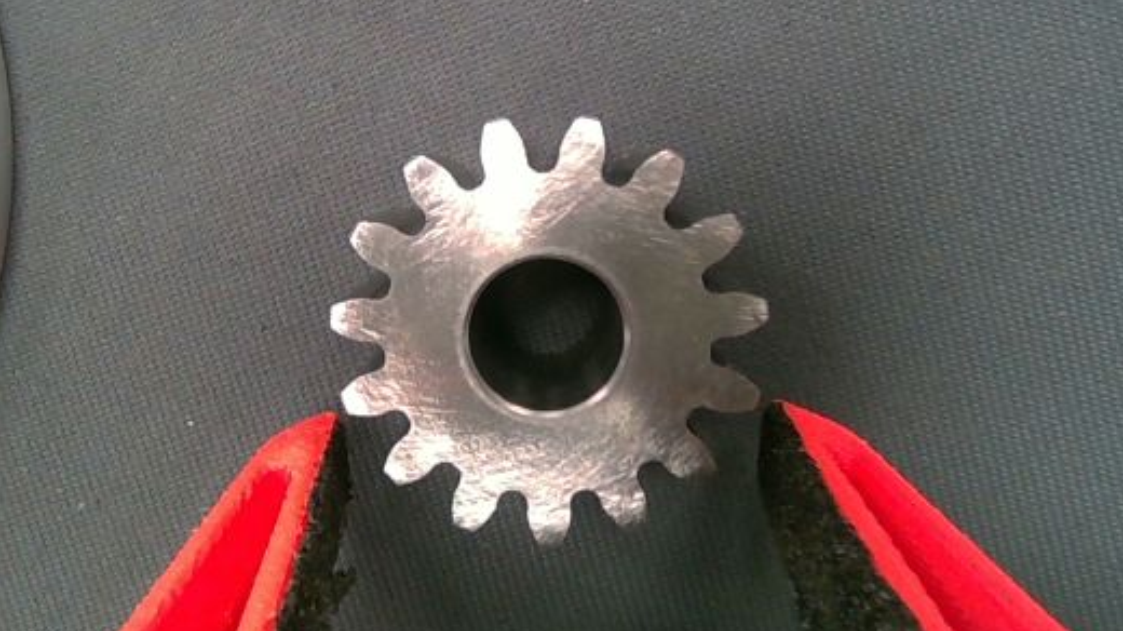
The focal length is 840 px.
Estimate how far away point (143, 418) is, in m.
0.106
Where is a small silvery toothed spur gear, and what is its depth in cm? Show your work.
Pixel: (560, 217)
Opposite edges: (481, 137), (606, 512)
Size in pixels = √((606 - 481)² + (512 - 137)²) = 395 px
Actual size ≈ 4.2 cm
Distance = focal length · actual size / size in pixels = 840 · 4.2 / 395 = 8.9 cm
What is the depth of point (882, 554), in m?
0.068
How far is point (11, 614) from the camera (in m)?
0.109
